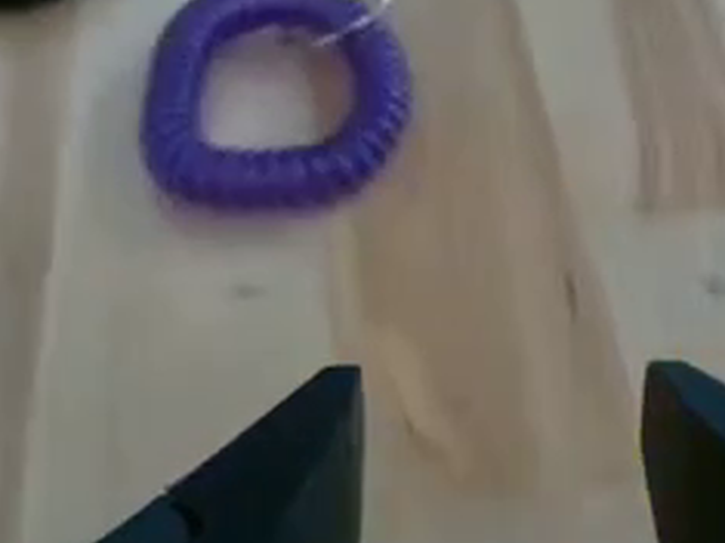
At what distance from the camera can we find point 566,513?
0.456 feet

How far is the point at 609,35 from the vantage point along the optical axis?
0.200 metres

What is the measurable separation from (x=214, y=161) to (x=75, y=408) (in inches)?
1.82

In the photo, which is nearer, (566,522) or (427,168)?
(566,522)

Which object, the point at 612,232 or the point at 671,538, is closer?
the point at 671,538

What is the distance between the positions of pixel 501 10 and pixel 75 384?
0.112 metres

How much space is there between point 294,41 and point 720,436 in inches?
5.19

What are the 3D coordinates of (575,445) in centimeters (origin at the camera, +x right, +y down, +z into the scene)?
(3.1, 2.5, 14.5)

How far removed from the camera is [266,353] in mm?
154

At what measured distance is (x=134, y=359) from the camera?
0.153m

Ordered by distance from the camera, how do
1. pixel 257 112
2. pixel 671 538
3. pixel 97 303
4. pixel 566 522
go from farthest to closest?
pixel 257 112 > pixel 97 303 > pixel 566 522 > pixel 671 538

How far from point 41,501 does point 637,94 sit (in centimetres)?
12.6

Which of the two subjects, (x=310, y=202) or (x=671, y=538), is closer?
(x=671, y=538)

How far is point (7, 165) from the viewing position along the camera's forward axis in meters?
0.176

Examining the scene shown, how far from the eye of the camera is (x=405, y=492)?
0.462ft

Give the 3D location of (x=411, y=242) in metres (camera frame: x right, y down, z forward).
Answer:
(0.008, -0.005, 0.168)

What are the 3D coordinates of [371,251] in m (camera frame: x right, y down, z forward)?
(0.002, -0.003, 0.166)

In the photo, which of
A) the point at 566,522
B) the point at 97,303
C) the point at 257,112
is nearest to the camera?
the point at 566,522

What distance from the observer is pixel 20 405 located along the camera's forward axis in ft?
0.486

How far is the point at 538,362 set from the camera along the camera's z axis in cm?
15.4

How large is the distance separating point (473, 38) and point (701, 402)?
121 mm

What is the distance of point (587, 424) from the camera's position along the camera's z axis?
147 mm

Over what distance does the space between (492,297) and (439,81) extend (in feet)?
0.165
